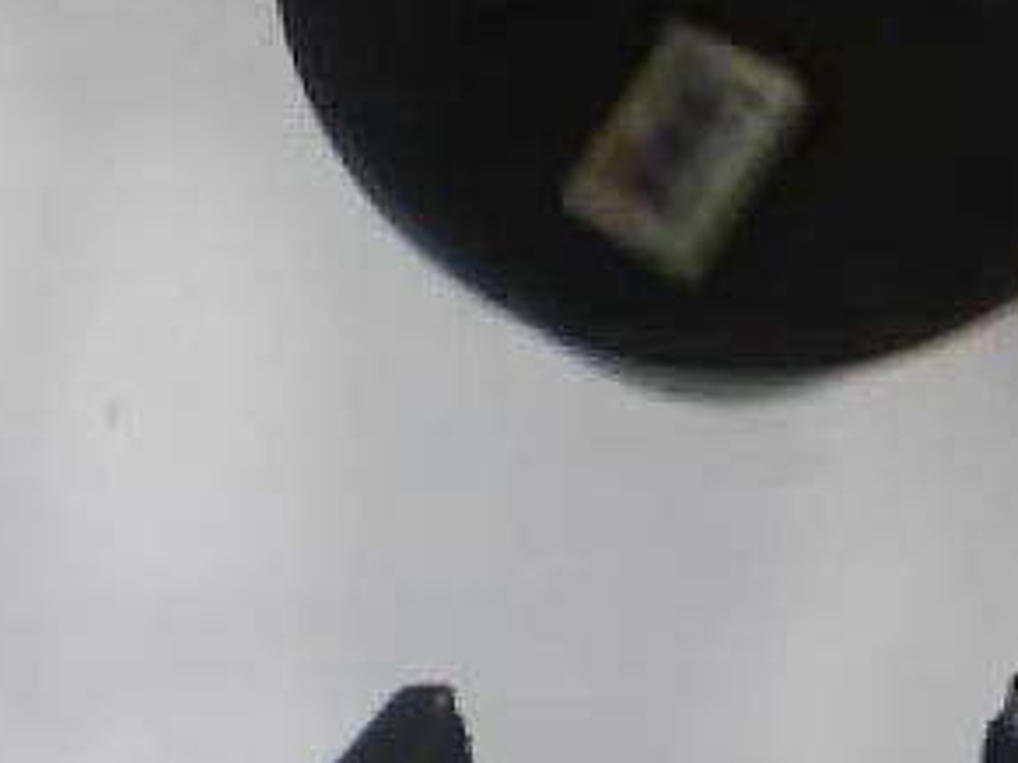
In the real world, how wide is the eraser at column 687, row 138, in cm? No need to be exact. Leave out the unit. 2
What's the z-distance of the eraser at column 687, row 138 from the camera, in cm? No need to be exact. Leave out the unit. 24
